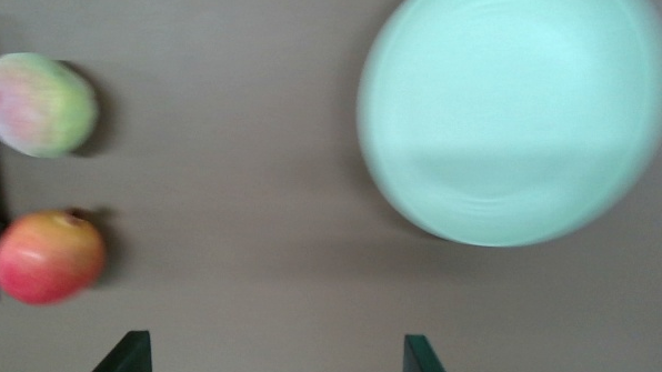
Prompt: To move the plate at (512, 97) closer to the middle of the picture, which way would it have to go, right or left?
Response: left

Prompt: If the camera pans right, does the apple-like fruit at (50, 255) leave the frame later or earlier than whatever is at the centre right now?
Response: earlier

